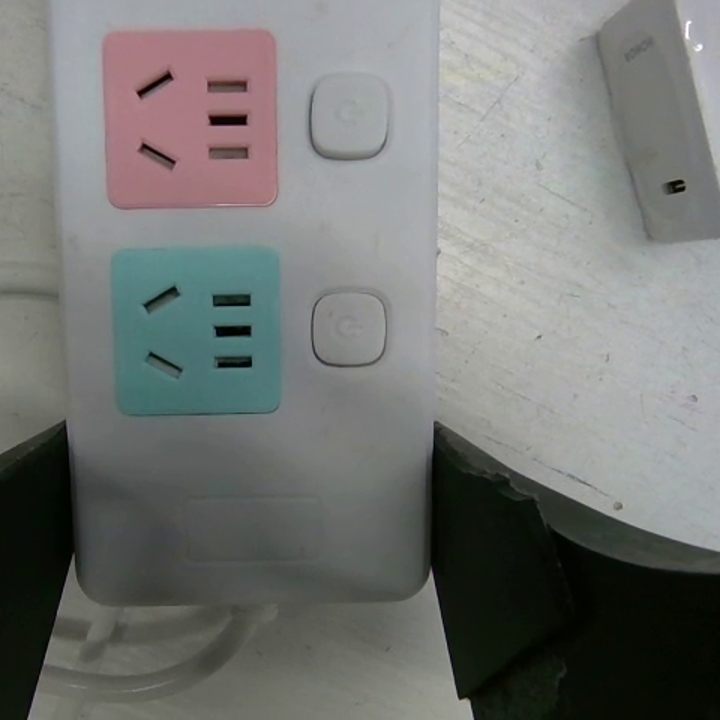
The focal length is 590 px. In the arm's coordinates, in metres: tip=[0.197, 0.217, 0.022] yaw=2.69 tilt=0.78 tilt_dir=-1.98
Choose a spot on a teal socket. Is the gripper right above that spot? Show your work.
Teal socket: pixel (197, 311)
Where the gripper would land: (254, 434)
Offset right in the image ~ -0.009 m
Offset up in the image ~ 0.031 m
Image right, in the arm's axes = (cos(yaw), sin(yaw)) = (cos(2.69), sin(2.69)) = (-0.900, 0.436)
Image up, in the arm's axes = (-sin(yaw), cos(yaw)) = (-0.436, -0.900)
Move = offset right * image right + offset up * image up = -0.009 * (-0.900, 0.436) + 0.031 * (-0.436, -0.900) = (-0.005, -0.032) m
Goal = tip + move = (0.197, 0.217) + (-0.005, -0.032) = (0.192, 0.185) m
Distance to move = sqrt((-0.005)**2 + (-0.032)**2) = 0.032 m
Lined up (within 0.02 m)? 0.032 >= 0.02, so no
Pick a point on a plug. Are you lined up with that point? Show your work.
Plug: pixel (680, 59)
Where the gripper would land: (254, 434)
Offset right in the image ~ 0.089 m
Offset up in the image ~ 0.084 m
Image right, in the arm's axes = (cos(yaw), sin(yaw)) = (cos(2.69), sin(2.69)) = (-0.900, 0.436)
Image up, in the arm's axes = (-sin(yaw), cos(yaw)) = (-0.436, -0.900)
Move = offset right * image right + offset up * image up = 0.089 * (-0.900, 0.436) + 0.084 * (-0.436, -0.900) = (-0.117, -0.037) m
Goal = tip + move = (0.197, 0.217) + (-0.117, -0.037) = (0.080, 0.180) m
Distance to move = sqrt((-0.117)**2 + (-0.037)**2) = 0.123 m
Lined up (within 0.02 m)? 0.123 >= 0.02, so no
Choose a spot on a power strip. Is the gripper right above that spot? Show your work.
Power strip: pixel (246, 149)
Where the gripper would land: (254, 434)
Offset right in the image ~ 0.000 m
Offset up in the image ~ 0.064 m
Image right, in the arm's axes = (cos(yaw), sin(yaw)) = (cos(2.69), sin(2.69)) = (-0.900, 0.436)
Image up, in the arm's axes = (-sin(yaw), cos(yaw)) = (-0.436, -0.900)
Move = offset right * image right + offset up * image up = 0.000 * (-0.900, 0.436) + 0.064 * (-0.436, -0.900) = (-0.028, -0.058) m
Goal = tip + move = (0.197, 0.217) + (-0.028, -0.058) = (0.169, 0.159) m
Distance to move = sqrt((-0.028)**2 + (-0.058)**2) = 0.064 m
Lined up (within 0.02 m)? 0.064 >= 0.02, so no
